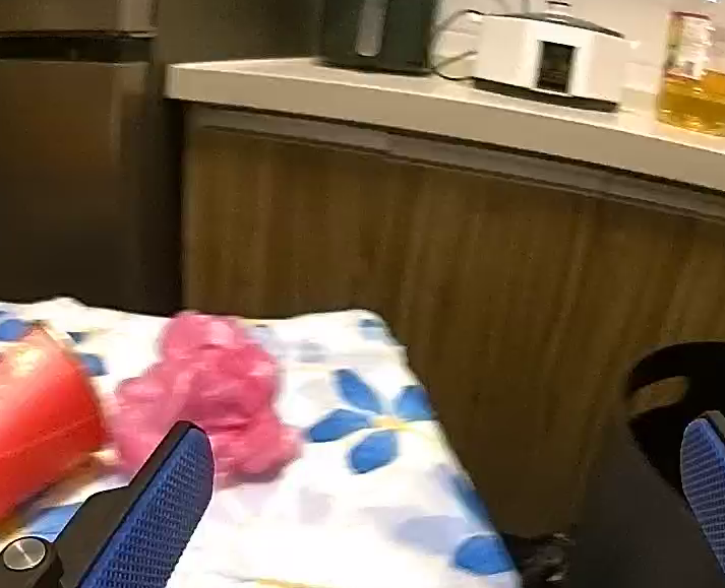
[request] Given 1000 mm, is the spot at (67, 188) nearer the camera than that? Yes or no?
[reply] yes
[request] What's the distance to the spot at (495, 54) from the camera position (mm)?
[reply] 962
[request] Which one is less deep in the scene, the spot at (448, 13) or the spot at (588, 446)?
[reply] spot at (588, 446)
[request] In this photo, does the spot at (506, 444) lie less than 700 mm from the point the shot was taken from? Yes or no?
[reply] no
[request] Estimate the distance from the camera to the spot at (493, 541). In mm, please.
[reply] 305
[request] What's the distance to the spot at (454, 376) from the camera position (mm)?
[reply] 899
